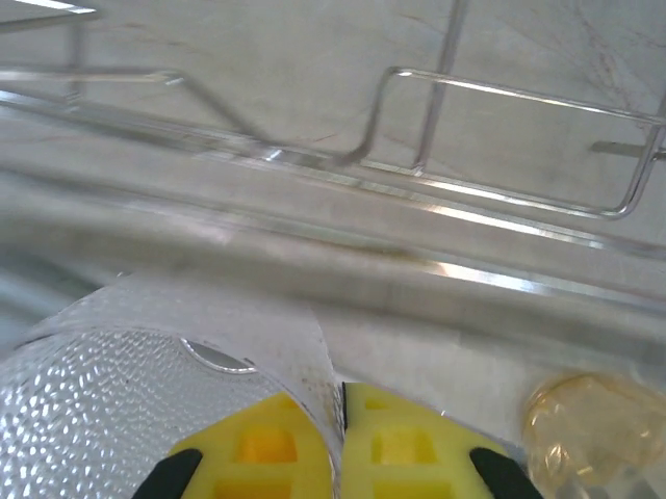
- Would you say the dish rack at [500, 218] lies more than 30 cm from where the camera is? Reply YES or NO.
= NO
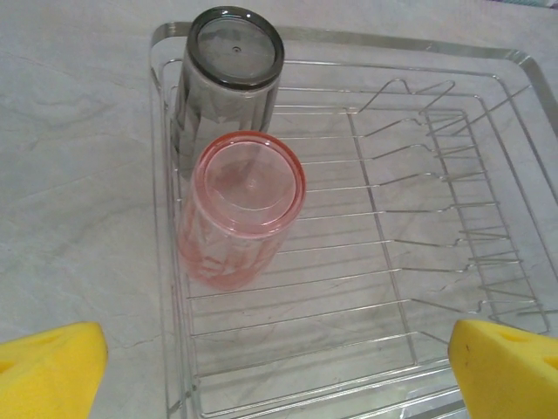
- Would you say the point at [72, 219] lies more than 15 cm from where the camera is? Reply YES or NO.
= YES
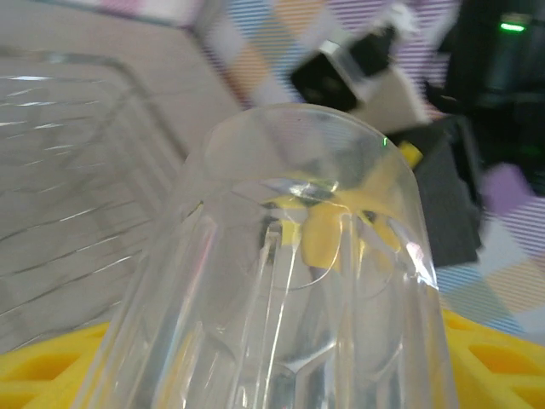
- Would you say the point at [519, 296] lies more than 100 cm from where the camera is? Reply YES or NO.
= NO
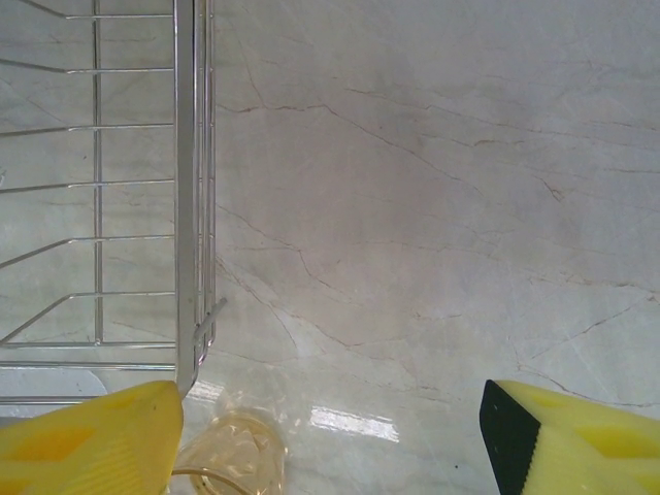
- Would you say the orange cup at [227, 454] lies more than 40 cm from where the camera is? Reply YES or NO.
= NO
